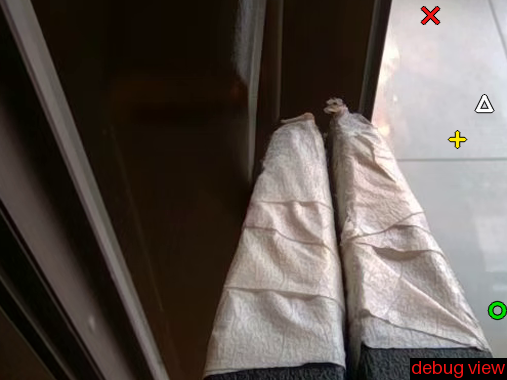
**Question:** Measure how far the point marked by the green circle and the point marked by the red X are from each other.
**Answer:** about 0.83 m

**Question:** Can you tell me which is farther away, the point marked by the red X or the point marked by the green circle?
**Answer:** the point marked by the red X

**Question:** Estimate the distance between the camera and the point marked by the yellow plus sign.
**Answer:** about 1.51 m

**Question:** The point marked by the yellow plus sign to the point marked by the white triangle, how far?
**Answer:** about 0.14 m

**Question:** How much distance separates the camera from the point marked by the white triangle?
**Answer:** about 1.57 m

